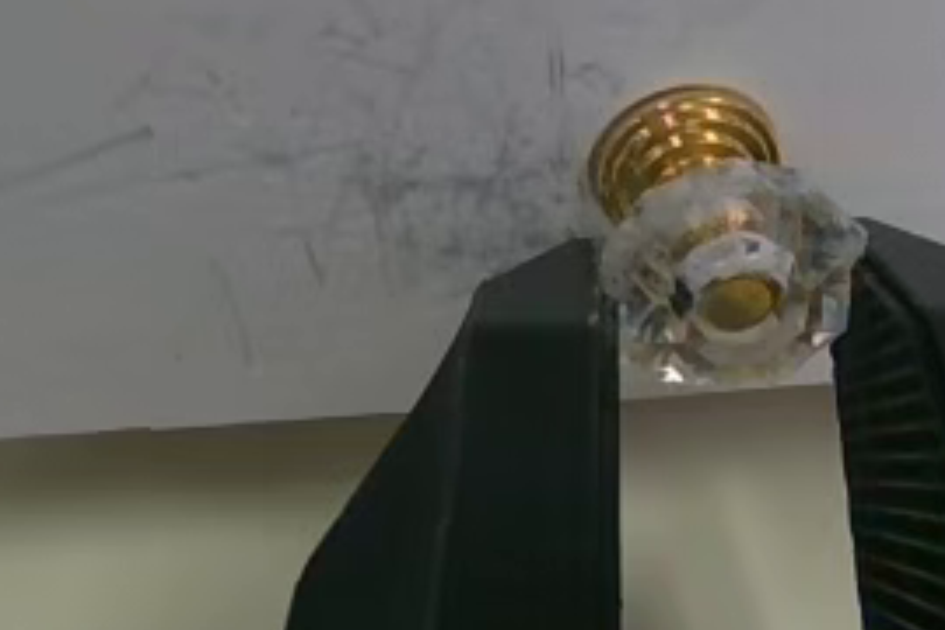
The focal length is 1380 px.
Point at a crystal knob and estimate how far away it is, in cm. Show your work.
Position in the image: (726, 257)
Opposite edges: (711, 88), (747, 383)
Apparent span = √((747 − 711)² + (383 − 88)²) = 297 px
Actual span ≈ 2.0 cm
Depth = focal length × actual span / apparent span = 1380 × 2.0 / 297 = 9.3 cm
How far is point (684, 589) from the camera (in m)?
0.11
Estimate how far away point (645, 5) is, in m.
0.09
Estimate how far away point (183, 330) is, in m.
0.10
